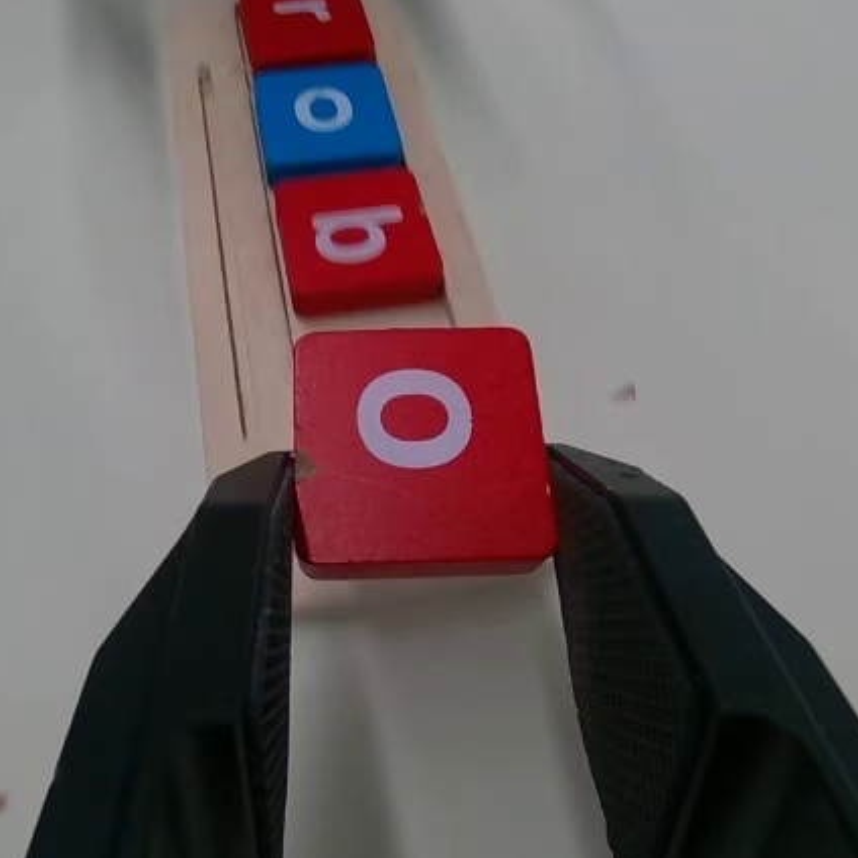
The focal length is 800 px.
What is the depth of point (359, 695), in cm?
13.1
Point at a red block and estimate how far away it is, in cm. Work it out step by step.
Position in the image: (421, 480)
Opposite edges: (296, 455), (543, 449)
Apparent span = sqrt((543 - 296)**2 + (455 - 449)**2) = 247 px
Physical span ~ 3.0 cm
Depth = focal length * physical span / apparent span = 800 * 3.0 / 247 = 9.7 cm
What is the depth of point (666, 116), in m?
0.199
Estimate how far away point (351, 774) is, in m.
0.126
